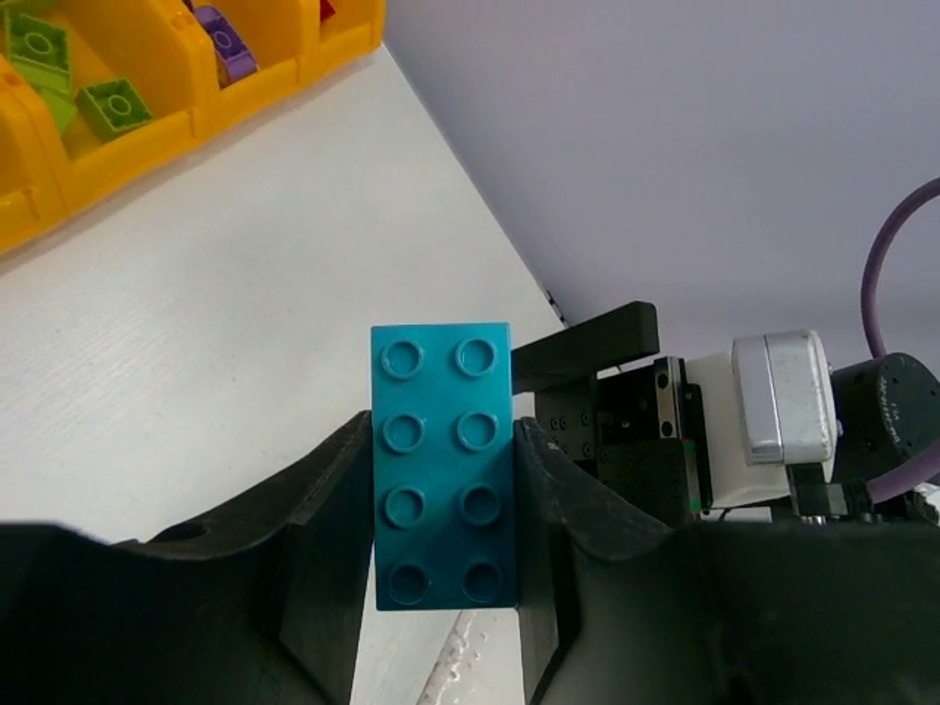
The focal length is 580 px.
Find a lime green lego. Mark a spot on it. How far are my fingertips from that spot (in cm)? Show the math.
Where the fingertips would meet: at (442, 427), depth ~ 14.9 cm
Lime green lego: at (112, 106), depth ~ 37.0 cm
Forward = object depth - fingertip depth = 37.0 - 14.9 = 22.1 cm
Right of the fingertips ~ -22.4 cm
Down from the fingertips ~ -18.4 cm
Total distance = sqrt(forward**2 + right**2 + down**2) = sqrt(22.1**2 + (-22.4)**2 + (-18.4)**2) = 36.5 cm
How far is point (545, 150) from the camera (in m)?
0.668
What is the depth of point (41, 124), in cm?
28.9
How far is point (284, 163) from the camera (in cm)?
48.4
